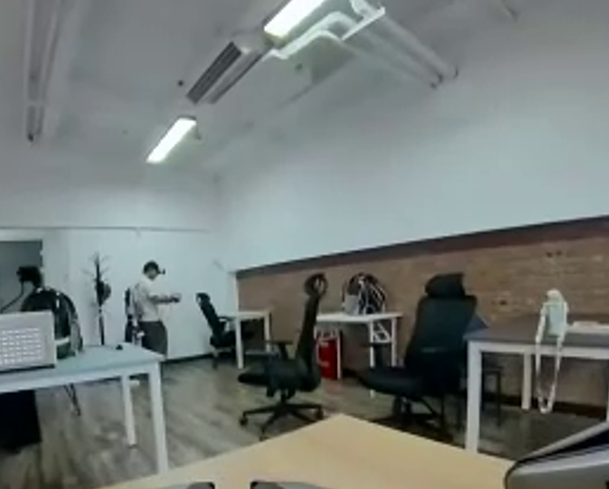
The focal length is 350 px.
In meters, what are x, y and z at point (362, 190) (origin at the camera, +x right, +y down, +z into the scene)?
(0.568, -0.535, 3.566)

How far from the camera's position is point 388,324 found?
10.723ft

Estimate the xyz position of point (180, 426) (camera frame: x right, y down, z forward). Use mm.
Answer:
(-902, 1353, 2311)

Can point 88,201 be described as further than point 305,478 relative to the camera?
Yes

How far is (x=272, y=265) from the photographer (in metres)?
4.726

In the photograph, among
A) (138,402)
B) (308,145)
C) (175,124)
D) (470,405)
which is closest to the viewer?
(470,405)

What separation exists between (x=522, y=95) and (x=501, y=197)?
0.756 meters

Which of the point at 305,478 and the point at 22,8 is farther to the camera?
the point at 22,8

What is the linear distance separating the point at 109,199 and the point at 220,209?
1735 millimetres

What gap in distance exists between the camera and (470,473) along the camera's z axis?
438 millimetres

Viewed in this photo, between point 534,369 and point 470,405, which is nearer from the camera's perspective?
point 470,405

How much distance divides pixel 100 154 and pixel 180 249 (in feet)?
5.753

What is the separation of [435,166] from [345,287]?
1378 mm

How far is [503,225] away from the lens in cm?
260.0

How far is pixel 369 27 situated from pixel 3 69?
3.227 meters

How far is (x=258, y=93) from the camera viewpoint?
326.7 cm

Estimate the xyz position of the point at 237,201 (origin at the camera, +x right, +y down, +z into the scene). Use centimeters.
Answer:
(-97.4, -64.1, 520.7)

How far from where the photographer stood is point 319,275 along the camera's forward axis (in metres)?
2.469

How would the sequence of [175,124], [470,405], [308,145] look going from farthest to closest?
[308,145], [175,124], [470,405]

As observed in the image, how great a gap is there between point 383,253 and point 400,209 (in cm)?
47.4

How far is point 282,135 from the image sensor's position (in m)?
4.444

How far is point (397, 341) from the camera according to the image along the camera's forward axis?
3.307m

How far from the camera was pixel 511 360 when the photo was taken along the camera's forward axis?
8.393 feet
